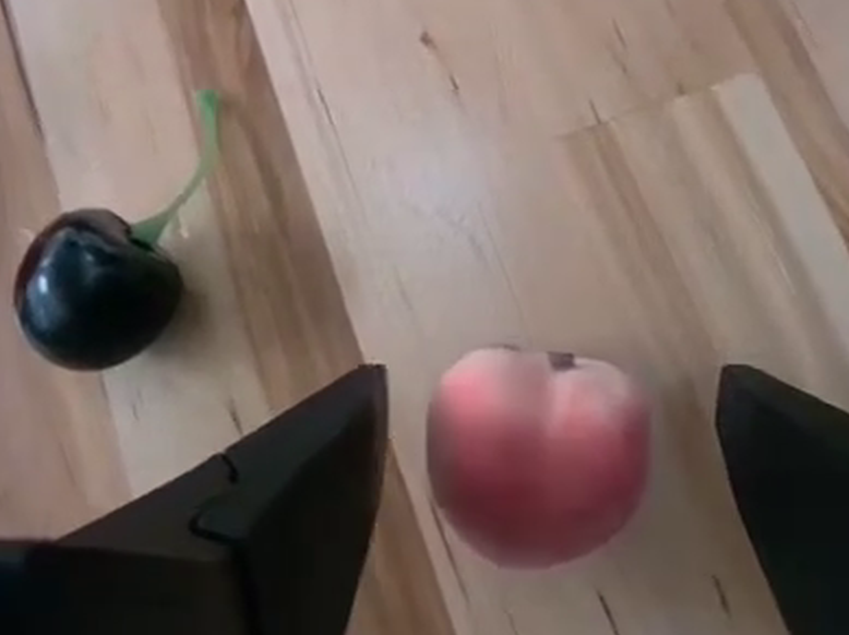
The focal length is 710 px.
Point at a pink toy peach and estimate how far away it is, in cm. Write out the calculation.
Position in the image: (537, 452)
Endpoints: (429, 450), (648, 470)
Span in the image = √((648 − 429)² + (470 − 450)²) = 220 px
Actual span ≈ 3.1 cm
Distance = focal length × actual span ÷ span in the image = 710 × 3.1 ÷ 220 = 10.0 cm
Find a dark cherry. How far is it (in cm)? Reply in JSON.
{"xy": [94, 291], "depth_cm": 10.6}
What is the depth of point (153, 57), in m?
0.134
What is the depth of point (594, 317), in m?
0.123
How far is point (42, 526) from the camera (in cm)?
11.6
